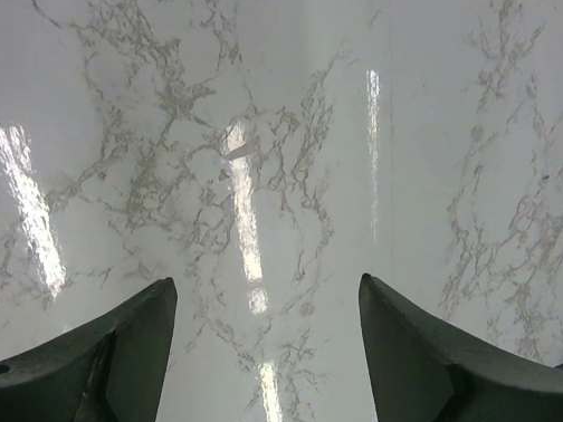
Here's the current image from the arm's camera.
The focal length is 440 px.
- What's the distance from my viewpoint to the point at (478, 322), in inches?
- 16.4 inches
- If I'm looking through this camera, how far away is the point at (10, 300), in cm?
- 25.4 centimeters
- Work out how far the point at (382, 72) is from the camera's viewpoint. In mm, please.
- 308 millimeters
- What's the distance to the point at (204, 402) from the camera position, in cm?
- 32.6 centimeters
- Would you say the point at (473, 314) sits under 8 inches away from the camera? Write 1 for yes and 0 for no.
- 0
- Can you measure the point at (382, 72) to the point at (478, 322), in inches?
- 10.2 inches
